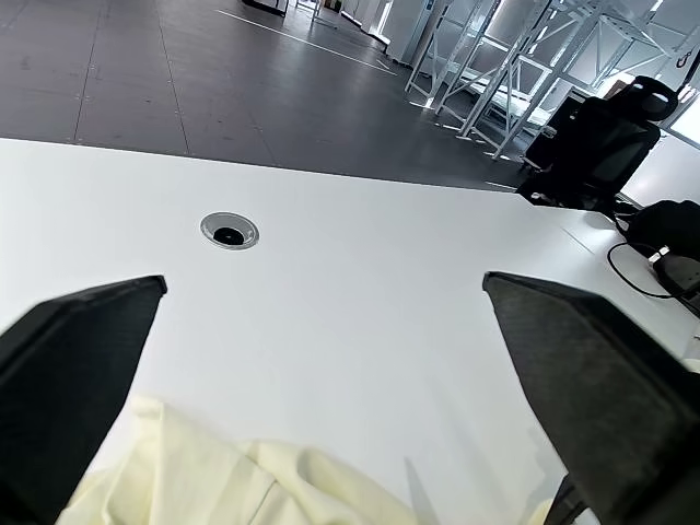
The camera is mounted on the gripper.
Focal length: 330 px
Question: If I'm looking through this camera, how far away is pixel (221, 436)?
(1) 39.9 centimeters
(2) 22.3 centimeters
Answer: 2

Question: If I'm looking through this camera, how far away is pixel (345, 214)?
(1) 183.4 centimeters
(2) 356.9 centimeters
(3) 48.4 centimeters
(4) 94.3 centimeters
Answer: 3

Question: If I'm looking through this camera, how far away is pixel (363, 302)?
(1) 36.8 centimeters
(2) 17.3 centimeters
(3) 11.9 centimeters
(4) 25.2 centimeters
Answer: 1

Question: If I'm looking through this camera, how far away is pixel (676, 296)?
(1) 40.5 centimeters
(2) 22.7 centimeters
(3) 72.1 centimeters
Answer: 3

